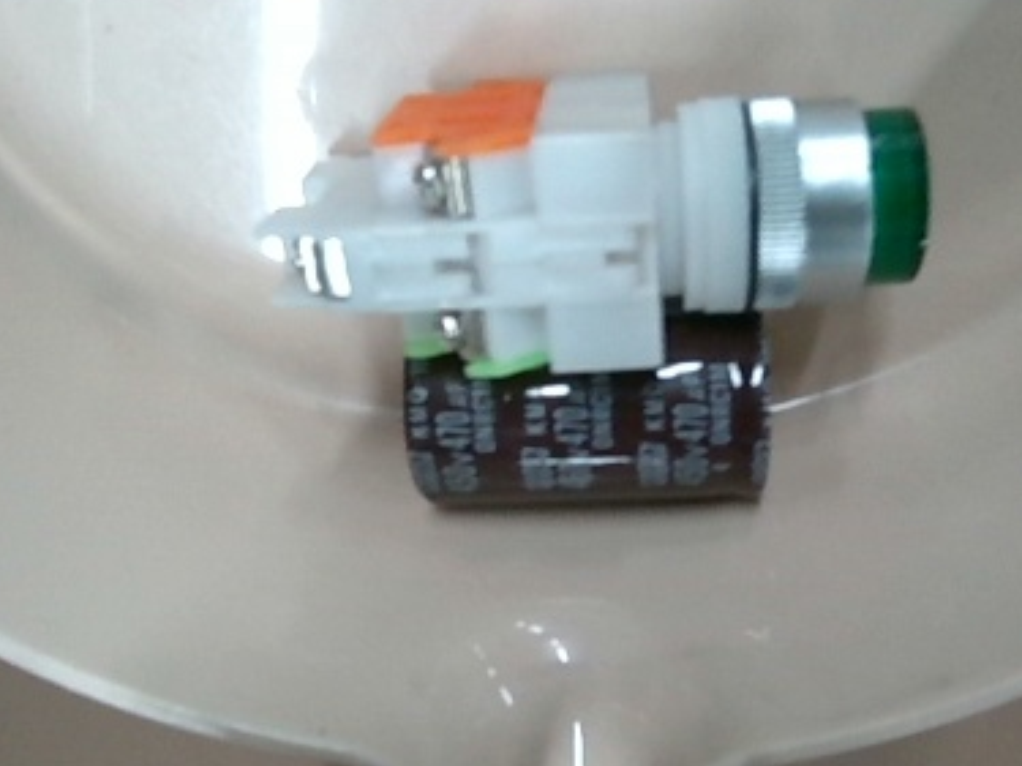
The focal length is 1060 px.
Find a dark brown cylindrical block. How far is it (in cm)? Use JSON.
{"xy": [671, 432], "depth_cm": 15.1}
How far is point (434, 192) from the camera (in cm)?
14.7
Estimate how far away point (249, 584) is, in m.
0.14
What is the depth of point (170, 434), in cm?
15.2
